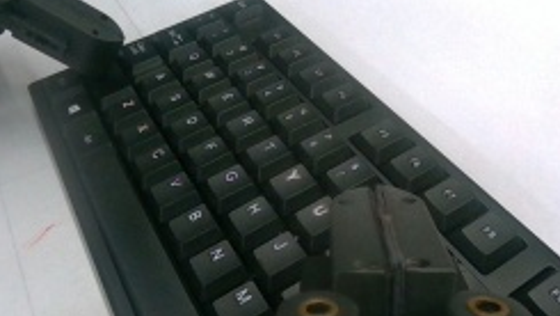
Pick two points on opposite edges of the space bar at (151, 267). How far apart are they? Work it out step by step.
Actual span ≈ 1.5 cm
Edges: (124, 282), (167, 260)
Apparent span = √((167 − 124)² + (282 − 260)²) = 48 px
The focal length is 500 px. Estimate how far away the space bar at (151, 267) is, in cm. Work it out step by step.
Distance from the camera = focal length × actual span / apparent span = 500 × 1.5 / 48 = 15.6 cm
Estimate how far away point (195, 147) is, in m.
0.196
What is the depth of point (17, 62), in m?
0.275
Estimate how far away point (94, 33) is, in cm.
21.3
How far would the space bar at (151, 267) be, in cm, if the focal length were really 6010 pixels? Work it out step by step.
Distance from the camera = focal length × actual span / apparent span = 6010 × 1.5 / 48 = 187.8 cm
